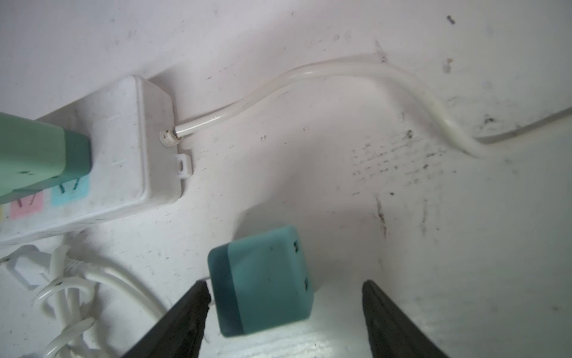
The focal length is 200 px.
<question>Find the real distance, not the image one, between the teal plug at (262, 279) and the spot at (420, 154). (in centimeters) Number only.</question>
<answer>10.2</answer>
<question>what depth is the spot at (80, 63) at
(in centimeters) Number only.</question>
<answer>18.9</answer>
<question>Next: the teal plug at (262, 279) or the spot at (269, 172), which is closer to the camera?</question>
<answer>teal plug at (262, 279)</answer>
<question>The spot at (210, 171) or the spot at (420, 154), farther from camera?</question>
<answer>spot at (210, 171)</answer>
<question>Let me know whether the spot at (170, 102) is farther from the camera than 26 centimetres.</question>
<answer>nope</answer>
